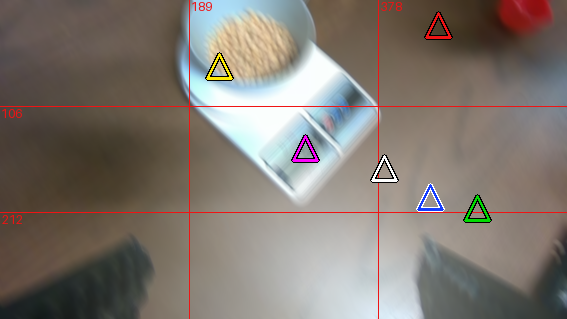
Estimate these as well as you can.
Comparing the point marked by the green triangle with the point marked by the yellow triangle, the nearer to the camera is the point marked by the yellow triangle.
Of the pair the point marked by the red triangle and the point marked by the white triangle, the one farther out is the point marked by the red triangle.
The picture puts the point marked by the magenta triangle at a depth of 31.6 cm.
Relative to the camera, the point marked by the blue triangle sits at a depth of 34.0 cm.
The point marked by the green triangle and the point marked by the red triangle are 25.8 cm apart.
